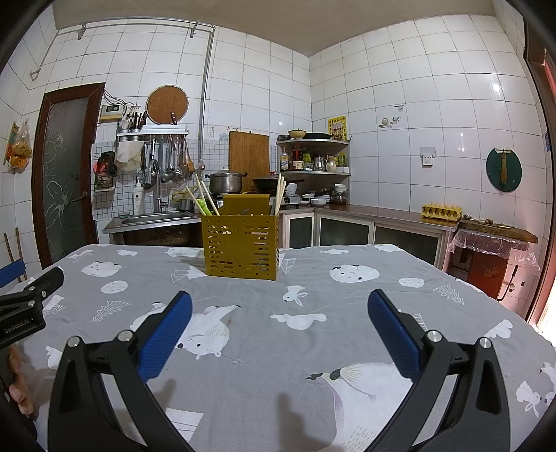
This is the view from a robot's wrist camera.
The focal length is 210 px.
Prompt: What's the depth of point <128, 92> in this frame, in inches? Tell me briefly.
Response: Measured from the camera, point <128, 92> is 45.3 in away.

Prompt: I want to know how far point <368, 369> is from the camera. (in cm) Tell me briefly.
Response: Point <368, 369> sits 18.0 cm from the camera.

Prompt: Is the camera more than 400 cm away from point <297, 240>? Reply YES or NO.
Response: NO

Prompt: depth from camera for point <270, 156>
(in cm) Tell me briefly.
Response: The camera sees point <270, 156> at a depth of 209.0 cm.

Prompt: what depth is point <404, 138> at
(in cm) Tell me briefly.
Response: Relative to the camera, point <404, 138> sits at a depth of 153.0 cm.

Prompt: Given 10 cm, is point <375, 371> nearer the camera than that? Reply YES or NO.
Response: NO

